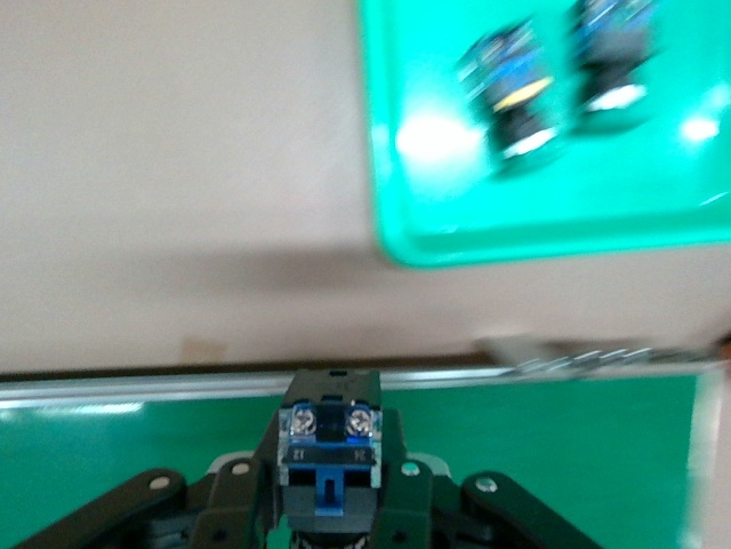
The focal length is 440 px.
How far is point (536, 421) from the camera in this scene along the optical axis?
0.239 meters

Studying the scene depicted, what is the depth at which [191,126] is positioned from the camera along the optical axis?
273mm

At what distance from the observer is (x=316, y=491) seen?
11.7 centimetres

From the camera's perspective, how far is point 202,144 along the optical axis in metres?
0.275

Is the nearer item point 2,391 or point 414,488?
point 414,488

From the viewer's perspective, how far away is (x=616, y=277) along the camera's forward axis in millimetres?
300

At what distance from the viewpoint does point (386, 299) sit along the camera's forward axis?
296 mm

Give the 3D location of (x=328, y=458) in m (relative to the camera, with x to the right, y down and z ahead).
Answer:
(-0.011, 0.048, 0.116)

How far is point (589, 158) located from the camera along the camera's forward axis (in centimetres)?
28.5

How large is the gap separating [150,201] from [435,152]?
18.4cm

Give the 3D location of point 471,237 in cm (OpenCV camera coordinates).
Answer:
(6.5, -2.5, 28.1)

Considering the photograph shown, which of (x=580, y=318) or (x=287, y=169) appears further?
(x=580, y=318)

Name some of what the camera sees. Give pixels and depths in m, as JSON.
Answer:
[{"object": "blue-and-black held button", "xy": [329, 458], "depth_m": 0.116}]

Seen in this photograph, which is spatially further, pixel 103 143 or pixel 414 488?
pixel 103 143

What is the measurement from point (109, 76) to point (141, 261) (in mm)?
114

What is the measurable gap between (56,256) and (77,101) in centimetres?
9.9

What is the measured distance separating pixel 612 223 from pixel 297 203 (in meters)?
0.205

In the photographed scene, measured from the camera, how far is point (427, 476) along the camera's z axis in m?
0.114
